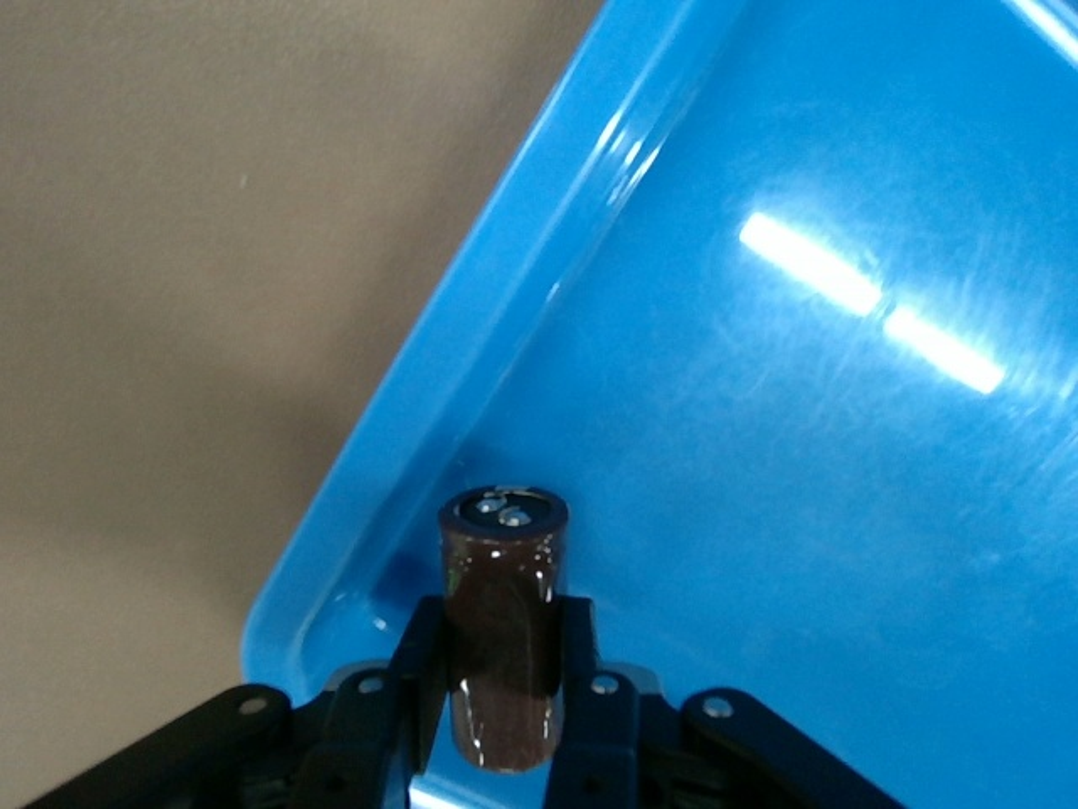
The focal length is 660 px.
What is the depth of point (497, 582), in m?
0.14
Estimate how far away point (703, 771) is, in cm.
10.4
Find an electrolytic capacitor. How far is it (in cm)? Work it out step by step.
Location: (502, 641)
Edges: (503, 487), (503, 772)
Apparent size = 772 - 487 = 285 px
Actual size ≈ 6.4 cm
Distance = focal length * actual size / apparent size = 660 * 6.4 / 285 = 14.8 cm
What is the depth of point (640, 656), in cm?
18.5
